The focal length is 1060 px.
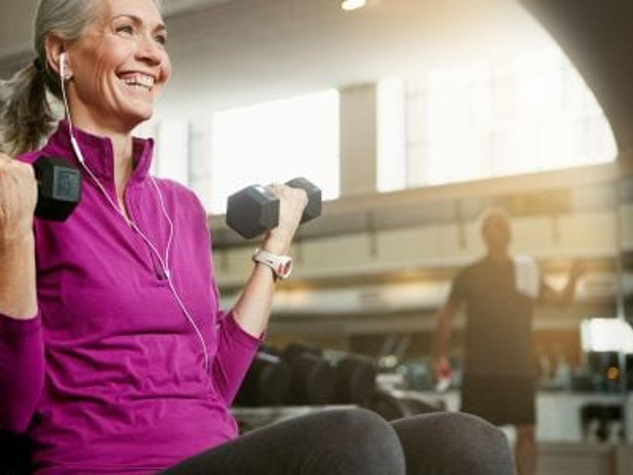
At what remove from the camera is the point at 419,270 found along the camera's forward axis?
567 cm

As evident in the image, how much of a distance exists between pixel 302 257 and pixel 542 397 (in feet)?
5.58

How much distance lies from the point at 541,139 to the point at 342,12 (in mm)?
2250

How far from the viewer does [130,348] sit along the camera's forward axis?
40.3 inches

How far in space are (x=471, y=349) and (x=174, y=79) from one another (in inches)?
57.5

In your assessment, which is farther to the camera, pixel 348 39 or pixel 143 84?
pixel 348 39

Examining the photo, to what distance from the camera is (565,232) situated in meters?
5.08

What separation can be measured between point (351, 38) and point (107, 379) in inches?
124

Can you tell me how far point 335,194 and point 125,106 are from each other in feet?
14.5

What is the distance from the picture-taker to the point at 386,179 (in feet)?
17.9

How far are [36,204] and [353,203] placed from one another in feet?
15.4

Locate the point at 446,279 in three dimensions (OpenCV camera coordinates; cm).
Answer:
(68, 22, 555)

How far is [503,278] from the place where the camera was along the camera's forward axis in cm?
378

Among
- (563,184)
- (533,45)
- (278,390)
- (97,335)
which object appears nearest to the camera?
(97,335)

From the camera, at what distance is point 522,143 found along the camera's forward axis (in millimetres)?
5273

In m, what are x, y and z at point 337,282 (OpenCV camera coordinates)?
(0.12, 0.25, 6.02)

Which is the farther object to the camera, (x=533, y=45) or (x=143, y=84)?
(x=533, y=45)

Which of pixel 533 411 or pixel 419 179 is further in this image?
pixel 419 179

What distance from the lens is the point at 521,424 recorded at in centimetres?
380

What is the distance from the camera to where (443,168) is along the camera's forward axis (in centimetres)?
543

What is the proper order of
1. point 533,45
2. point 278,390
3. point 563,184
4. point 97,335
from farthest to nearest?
point 563,184 → point 533,45 → point 278,390 → point 97,335

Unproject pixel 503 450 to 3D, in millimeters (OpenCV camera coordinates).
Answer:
(182, 207, 1029)

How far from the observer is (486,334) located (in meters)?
3.69
